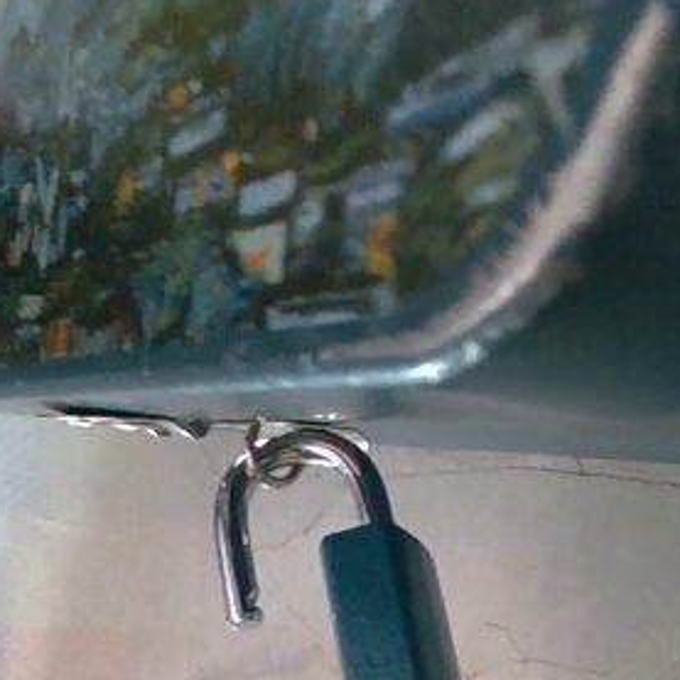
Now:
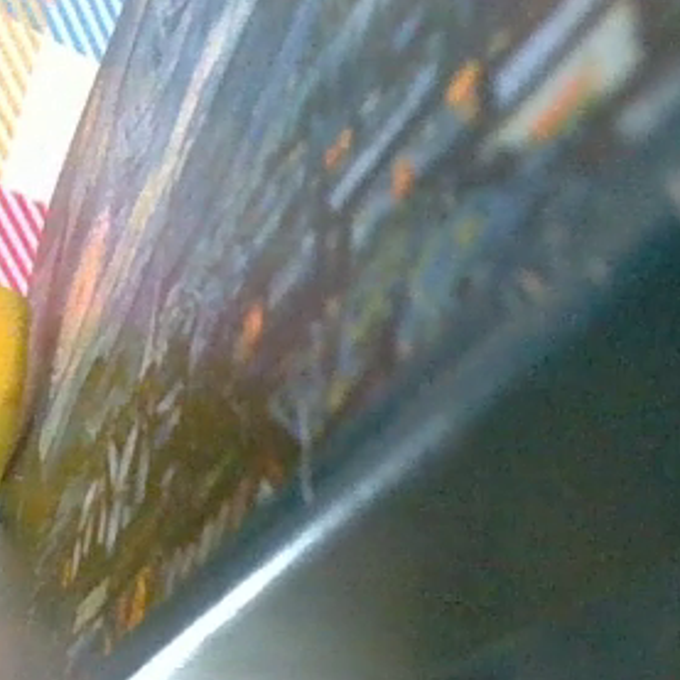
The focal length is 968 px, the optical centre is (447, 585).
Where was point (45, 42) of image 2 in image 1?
out of view
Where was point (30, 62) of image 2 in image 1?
out of view
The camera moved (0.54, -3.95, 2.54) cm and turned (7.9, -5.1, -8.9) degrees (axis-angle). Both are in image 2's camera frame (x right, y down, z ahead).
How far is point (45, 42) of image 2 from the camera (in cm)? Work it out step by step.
In image 1: out of view, so can't triangulate
Depth by eye ~ 54.8 cm
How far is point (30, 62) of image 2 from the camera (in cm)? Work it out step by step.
In image 1: out of view, so can't triangulate
Depth by eye ~ 54.8 cm
